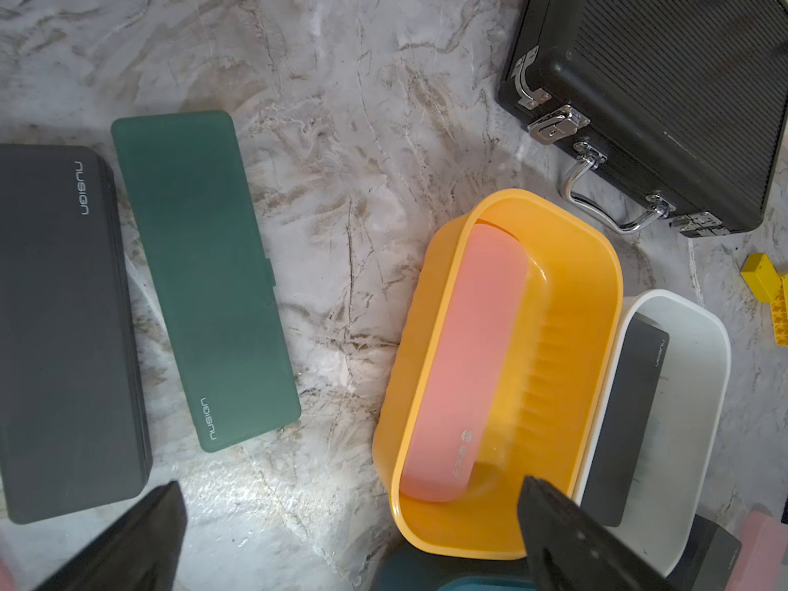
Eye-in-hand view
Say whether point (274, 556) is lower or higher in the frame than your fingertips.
lower

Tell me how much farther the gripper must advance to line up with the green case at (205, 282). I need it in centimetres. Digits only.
13.8

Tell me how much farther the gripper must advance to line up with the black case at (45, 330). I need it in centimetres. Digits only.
10.2

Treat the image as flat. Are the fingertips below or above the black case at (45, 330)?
below

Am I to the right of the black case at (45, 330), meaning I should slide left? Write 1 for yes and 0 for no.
1

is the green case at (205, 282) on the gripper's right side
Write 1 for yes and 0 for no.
0

